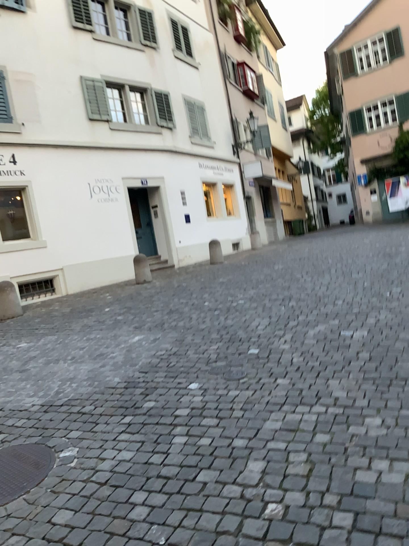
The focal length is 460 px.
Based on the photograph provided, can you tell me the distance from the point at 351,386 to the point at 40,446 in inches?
84.1

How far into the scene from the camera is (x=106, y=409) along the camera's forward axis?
3.45 meters

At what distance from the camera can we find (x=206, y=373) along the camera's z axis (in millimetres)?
3811

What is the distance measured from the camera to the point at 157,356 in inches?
176

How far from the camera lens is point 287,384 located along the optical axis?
333cm

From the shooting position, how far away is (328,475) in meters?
2.21

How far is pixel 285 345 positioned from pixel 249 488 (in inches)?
74.4

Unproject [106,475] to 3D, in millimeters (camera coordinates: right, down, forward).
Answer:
(-543, 1167, 2559)

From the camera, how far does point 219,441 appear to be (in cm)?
269

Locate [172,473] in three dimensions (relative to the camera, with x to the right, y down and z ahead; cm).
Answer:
(-17, 111, 246)

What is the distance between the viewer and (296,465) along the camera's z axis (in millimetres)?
2344

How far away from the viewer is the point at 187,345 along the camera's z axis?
461 cm

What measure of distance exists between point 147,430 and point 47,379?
1.72 m

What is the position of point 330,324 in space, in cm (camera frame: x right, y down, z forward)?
(118, 53, 425)

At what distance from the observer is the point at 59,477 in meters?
2.62

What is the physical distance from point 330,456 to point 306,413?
48 centimetres
